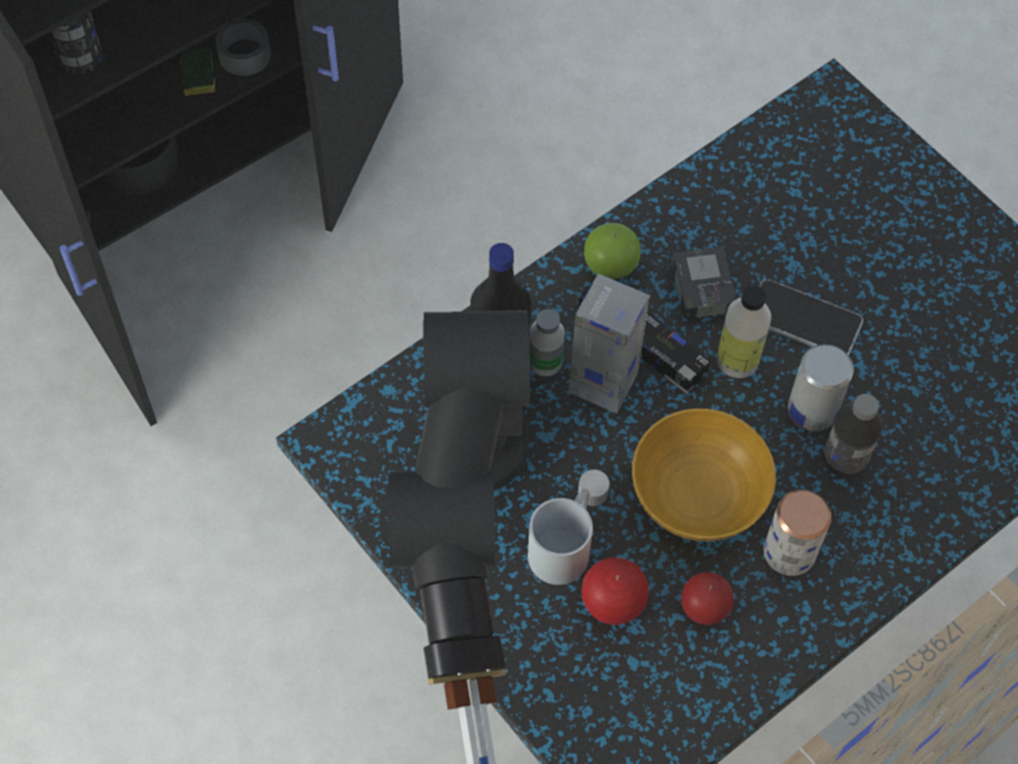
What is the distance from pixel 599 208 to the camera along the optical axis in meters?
3.563

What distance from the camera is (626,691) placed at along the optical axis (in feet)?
7.243

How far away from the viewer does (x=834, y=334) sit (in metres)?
2.441

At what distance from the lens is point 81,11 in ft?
9.751

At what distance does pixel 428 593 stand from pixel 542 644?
13.92 inches

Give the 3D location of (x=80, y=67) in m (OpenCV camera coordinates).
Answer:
(-0.744, -0.545, 3.144)

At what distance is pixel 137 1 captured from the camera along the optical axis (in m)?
3.246

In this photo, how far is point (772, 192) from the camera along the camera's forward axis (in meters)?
2.560

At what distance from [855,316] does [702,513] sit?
14.40 inches

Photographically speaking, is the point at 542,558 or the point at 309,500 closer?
the point at 542,558

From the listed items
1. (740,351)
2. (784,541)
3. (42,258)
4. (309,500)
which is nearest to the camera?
(784,541)

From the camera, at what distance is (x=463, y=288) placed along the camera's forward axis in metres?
3.471

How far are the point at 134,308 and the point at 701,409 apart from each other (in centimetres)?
147.9

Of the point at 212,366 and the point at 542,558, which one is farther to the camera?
the point at 212,366

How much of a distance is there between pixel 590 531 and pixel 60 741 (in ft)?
4.137

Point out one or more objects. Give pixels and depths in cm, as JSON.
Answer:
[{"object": "phone", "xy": [809, 317], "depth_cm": 245.3}, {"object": "box", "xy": [703, 282], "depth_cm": 245.5}]

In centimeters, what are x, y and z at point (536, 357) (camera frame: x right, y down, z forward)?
(3.6, -3.2, 237.9)

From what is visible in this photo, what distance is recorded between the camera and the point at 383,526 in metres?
2.307
